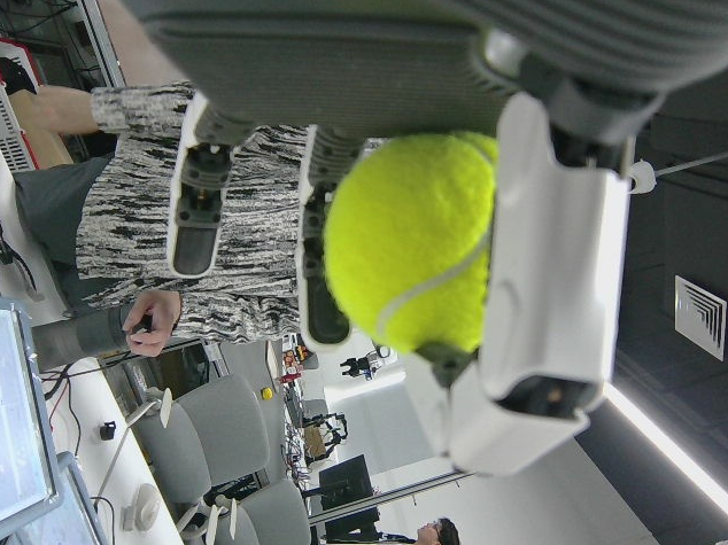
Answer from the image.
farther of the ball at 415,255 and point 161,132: Point 161,132
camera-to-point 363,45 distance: 3.2 inches
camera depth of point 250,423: 82.4 inches
